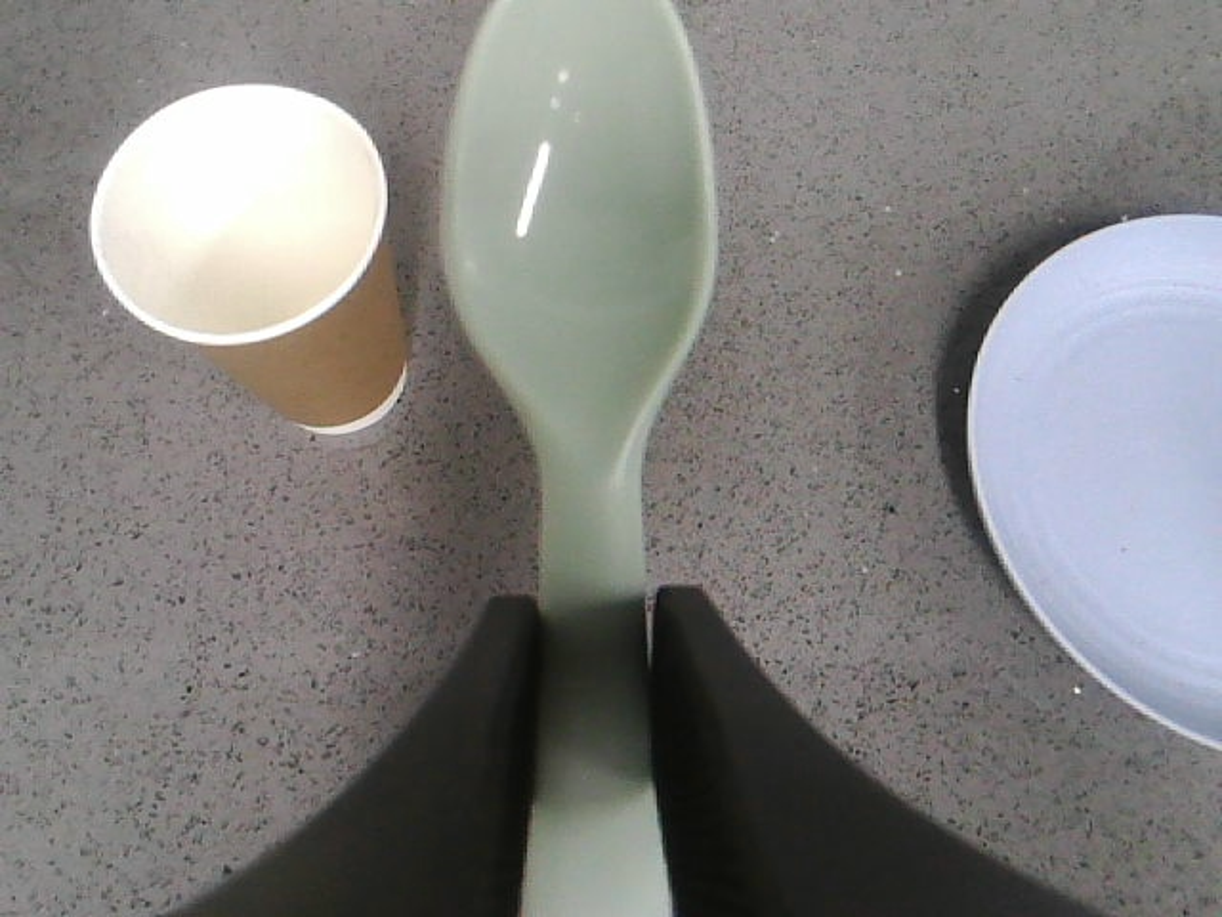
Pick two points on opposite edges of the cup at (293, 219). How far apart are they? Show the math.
Physical size ~ 8.6 cm
Edges: (203, 354), (358, 124)
Apparent size = sqrt((358 - 203)**2 + (354 - 124)**2) = 277 px
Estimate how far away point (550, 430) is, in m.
0.128
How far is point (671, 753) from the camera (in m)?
0.100
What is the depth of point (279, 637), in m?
0.363
